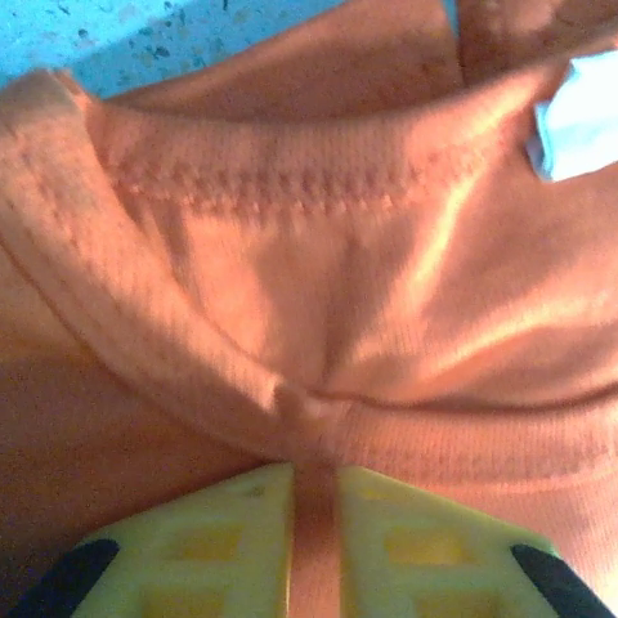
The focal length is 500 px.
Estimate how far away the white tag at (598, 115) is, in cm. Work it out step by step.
Actual size ≈ 1.8 cm
Edges: (583, 56), (611, 162)
Size in pixels = √((611 − 583)² + (162 − 56)²) = 110 px
Depth = focal length × actual size ÷ size in pixels = 500 × 1.8 ÷ 110 = 8.2 cm
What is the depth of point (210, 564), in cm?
5.9
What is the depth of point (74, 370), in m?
0.07
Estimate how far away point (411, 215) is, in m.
0.08
